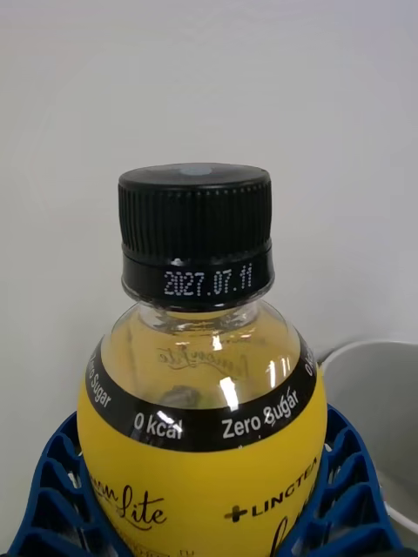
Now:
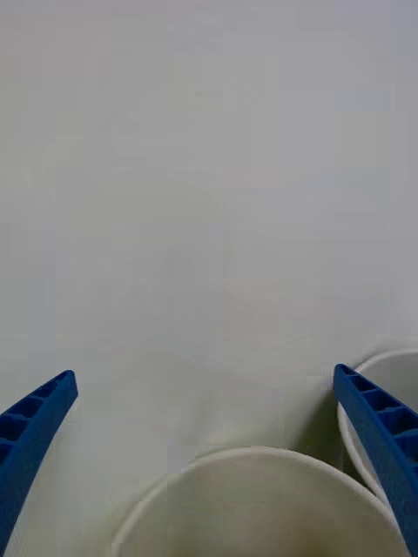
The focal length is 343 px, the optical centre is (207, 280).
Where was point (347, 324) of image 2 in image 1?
[326, 314]
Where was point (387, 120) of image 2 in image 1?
[382, 127]
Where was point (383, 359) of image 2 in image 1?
[358, 348]
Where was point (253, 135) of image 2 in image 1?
[253, 135]
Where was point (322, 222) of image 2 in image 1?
[311, 219]
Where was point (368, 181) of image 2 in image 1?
[359, 184]
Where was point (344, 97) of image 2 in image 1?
[342, 103]
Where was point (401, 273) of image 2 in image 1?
[383, 271]
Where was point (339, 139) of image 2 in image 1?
[334, 143]
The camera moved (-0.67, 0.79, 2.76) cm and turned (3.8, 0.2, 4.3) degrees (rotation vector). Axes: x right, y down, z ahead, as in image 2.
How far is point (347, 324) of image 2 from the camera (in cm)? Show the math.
Match in image 1: (326, 314)
Lens distortion: small
Corrected for the turn = (326, 314) rotated by (-3.8, -0.2, -4.3) degrees = (329, 328)
Parallax in x = 329 - 347 = -18 px
Pixels from centre = 329 - 207 = 122 px
Depth = (focal length * move right - pixels from centre * move ahead) / parallax = (343 * (-0.67) - 122 * 2.76) / (-18) = (-229.81 - 336.72) / (-18) = -566.53 / (-18) = 31.5 cm
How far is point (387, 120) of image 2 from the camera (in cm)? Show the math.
Match in image 1: (382, 127)
Lens distortion: small
Corrected for the turn = (382, 127) rotated by (-3.8, -0.2, -4.3) degrees = (365, 142)
Parallax in x = 365 - 387 = -22 px
Pixels from centre = 365 - 207 = 158 px
Depth = (focal length * move right - pixels from centre * move ahead) / parallax = (343 * (-0.67) - 158 * 2.76) / (-22) = (-229.81 - 436.08) / (-22) = -665.89 / (-22) = 30.3 cm
